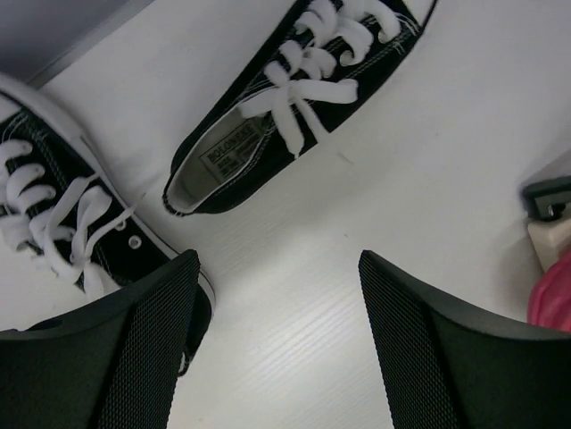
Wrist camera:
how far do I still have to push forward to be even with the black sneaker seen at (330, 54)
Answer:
about 12.1 centimetres
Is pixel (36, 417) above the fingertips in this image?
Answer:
no
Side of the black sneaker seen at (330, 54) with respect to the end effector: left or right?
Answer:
right
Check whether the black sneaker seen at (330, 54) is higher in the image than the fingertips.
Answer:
yes
